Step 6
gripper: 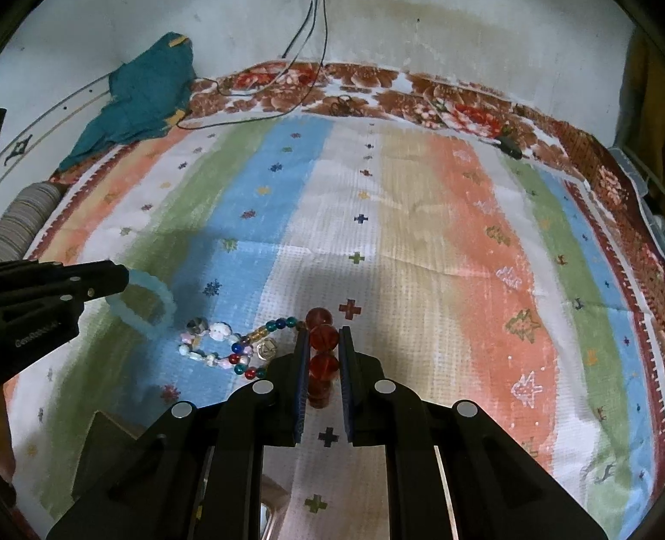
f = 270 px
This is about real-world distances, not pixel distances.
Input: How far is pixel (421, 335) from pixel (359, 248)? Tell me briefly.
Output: Straight line: 11.1 centimeters.
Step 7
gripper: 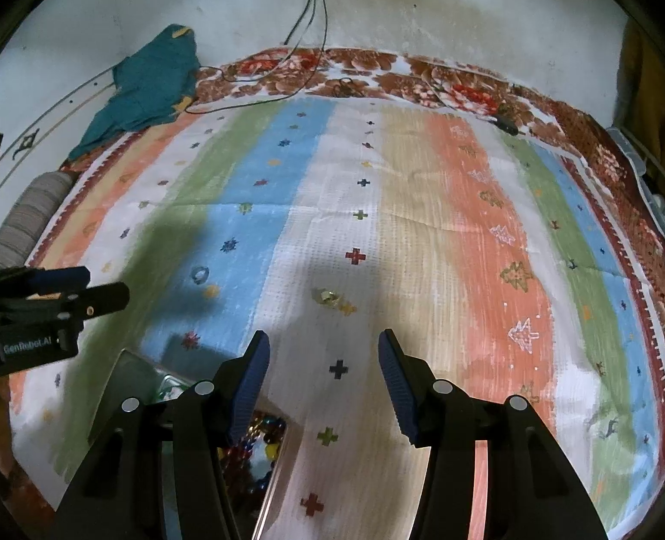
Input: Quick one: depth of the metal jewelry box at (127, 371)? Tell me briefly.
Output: 14.7 centimeters, roughly.
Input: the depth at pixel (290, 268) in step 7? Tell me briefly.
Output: 25.9 centimeters from the camera.
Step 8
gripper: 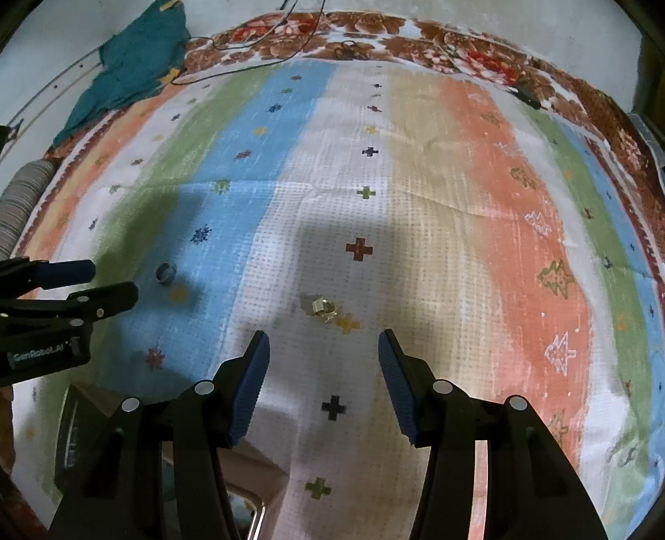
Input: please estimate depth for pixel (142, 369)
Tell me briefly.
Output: 15.7 centimeters, roughly.
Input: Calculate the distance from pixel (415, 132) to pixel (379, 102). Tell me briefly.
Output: Around 8.9 centimeters, point to point.
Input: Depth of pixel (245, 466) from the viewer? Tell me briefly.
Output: I'd say 12.4 centimeters.
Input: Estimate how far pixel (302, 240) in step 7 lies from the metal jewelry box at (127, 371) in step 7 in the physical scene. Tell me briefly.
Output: Roughly 21.1 centimeters.
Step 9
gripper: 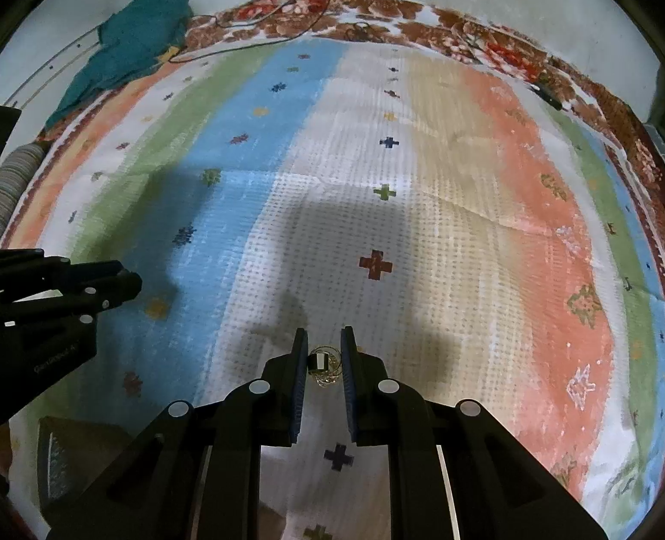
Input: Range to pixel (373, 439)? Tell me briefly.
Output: Close to 6.4 centimeters.
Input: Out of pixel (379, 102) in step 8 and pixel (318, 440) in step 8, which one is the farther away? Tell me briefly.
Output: My answer is pixel (379, 102) in step 8.
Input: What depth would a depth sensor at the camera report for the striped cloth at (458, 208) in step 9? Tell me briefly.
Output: 17.6 centimeters.
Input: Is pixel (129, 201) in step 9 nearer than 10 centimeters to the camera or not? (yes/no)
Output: No
